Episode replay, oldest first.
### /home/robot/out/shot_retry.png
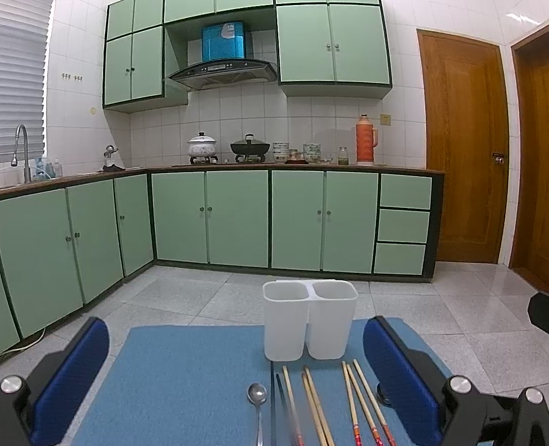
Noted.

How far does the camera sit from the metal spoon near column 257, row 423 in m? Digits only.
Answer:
0.35
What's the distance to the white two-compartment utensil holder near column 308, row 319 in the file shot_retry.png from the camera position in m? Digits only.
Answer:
0.47
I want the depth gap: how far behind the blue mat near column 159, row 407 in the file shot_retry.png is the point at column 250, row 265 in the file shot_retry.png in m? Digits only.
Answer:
1.87
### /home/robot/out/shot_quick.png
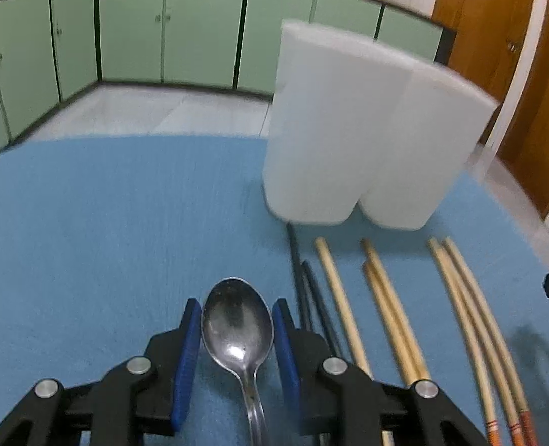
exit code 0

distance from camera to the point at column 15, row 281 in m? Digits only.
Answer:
0.13
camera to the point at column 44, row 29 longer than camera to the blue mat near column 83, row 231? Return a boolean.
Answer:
True
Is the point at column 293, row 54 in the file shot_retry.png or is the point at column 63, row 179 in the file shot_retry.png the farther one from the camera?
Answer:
point at column 293, row 54 in the file shot_retry.png
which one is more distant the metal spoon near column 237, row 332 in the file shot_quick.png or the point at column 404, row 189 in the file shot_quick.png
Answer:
point at column 404, row 189 in the file shot_quick.png
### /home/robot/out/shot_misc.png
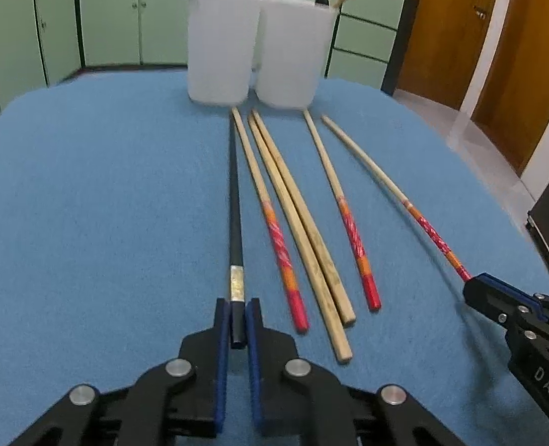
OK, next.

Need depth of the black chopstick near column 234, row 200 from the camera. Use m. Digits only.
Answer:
0.20
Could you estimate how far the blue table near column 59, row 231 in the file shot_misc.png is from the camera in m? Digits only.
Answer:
0.16
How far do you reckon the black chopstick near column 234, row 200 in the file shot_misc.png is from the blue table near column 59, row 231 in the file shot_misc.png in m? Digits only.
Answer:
0.12
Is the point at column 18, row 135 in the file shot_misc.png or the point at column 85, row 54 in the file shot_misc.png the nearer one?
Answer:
point at column 18, row 135 in the file shot_misc.png
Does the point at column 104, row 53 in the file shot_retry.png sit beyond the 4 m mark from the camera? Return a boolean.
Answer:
False
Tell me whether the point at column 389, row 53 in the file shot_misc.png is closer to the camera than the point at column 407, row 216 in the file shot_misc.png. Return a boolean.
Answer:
False
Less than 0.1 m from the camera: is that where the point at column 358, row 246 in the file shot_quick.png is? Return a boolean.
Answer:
False
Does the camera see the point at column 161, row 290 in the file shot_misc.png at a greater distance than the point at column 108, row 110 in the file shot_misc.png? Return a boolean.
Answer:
False
